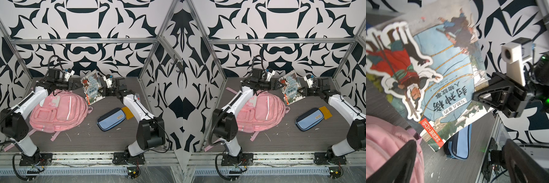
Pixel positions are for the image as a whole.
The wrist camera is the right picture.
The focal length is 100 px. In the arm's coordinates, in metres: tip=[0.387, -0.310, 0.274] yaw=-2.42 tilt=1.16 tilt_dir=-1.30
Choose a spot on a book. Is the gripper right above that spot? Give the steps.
Book: pixel (452, 71)
Going straight down, the gripper lands at: (391, 148)
Gap right in the image ≈ 0.018 m
Gap up in the image ≈ 0.108 m
Image right, in the arm's axes = (cos(yaw), sin(yaw)) = (cos(-2.42), sin(-2.42)) = (-0.751, -0.661)
Image up, in the arm's axes = (-sin(yaw), cos(yaw)) = (0.661, -0.751)
Move = gap right * image right + gap up * image up = 0.018 * (-0.751, -0.661) + 0.108 * (0.661, -0.751) = (0.058, -0.093) m
Target = tip + move = (0.387, -0.310) + (0.058, -0.093) = (0.445, -0.403) m
Distance to move = sqrt(0.058^2 + (-0.093)^2) = 0.110 m
Lined up (within 0.02 m)? 0.110 >= 0.02, so no
